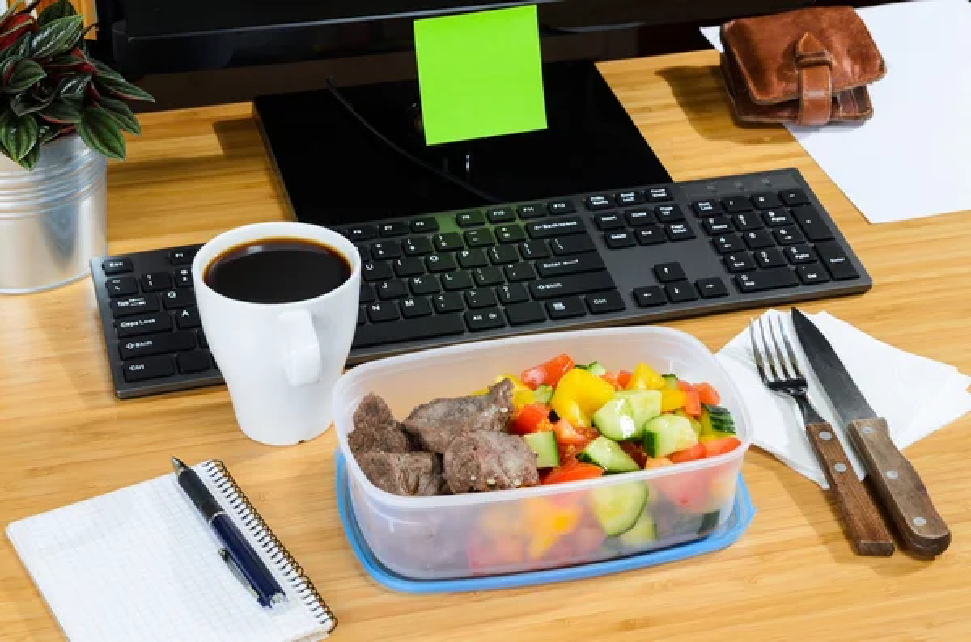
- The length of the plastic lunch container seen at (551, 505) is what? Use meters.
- 0.196 meters.
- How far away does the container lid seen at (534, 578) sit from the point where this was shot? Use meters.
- 1.061 meters.
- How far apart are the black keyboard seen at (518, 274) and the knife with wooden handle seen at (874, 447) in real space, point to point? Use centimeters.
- 24.1 centimeters.
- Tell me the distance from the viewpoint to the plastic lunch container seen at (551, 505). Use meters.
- 1.040 meters.
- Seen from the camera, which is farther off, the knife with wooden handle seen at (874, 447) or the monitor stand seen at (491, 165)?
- The monitor stand.
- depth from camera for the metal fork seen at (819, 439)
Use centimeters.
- 113.7 centimeters.
